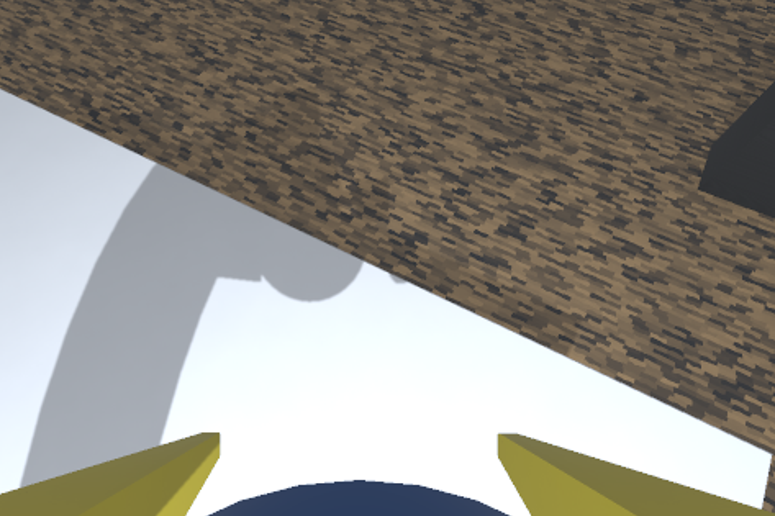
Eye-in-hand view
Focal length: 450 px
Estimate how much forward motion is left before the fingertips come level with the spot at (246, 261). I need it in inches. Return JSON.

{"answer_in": 12.8}

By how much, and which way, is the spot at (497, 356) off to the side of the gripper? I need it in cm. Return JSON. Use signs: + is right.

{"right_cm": 13.2}

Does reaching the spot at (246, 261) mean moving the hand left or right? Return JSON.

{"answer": "left"}

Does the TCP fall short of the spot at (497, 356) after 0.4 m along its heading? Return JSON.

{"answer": false}

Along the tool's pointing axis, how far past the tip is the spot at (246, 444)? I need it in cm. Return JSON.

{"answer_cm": 24.6}

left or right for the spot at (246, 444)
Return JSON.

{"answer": "left"}

